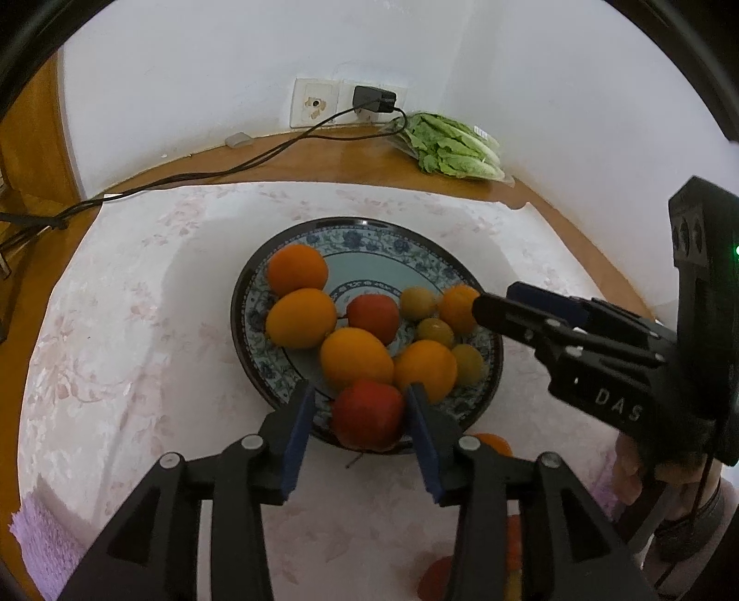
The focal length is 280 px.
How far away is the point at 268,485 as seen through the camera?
0.07 meters

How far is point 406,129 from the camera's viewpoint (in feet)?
1.19

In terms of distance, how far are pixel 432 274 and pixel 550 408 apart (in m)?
0.14

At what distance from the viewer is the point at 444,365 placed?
0.14 metres

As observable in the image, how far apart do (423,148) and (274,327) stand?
384 mm

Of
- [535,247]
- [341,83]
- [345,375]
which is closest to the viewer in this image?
[345,375]

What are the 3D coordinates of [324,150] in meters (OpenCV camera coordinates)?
(-0.047, -0.234, 0.350)

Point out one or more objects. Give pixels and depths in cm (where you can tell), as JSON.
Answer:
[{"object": "plate", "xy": [456, 410]}, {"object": "pale floral tablecloth", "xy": [116, 324], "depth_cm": 13.8}, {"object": "reddish fruit", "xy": [437, 578]}]

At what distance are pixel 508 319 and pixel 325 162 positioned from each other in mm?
309

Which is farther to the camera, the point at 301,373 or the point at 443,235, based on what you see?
the point at 443,235

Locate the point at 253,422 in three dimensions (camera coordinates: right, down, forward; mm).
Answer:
(-53, 55, 131)

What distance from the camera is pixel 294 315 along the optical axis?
0.14 metres

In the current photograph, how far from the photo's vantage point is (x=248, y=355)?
0.14 m

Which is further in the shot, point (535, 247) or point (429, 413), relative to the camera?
point (535, 247)

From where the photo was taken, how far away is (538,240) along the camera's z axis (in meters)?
0.32

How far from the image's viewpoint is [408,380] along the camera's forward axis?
13.5 centimetres

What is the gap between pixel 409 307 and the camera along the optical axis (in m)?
0.17

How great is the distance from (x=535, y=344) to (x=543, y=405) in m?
0.10
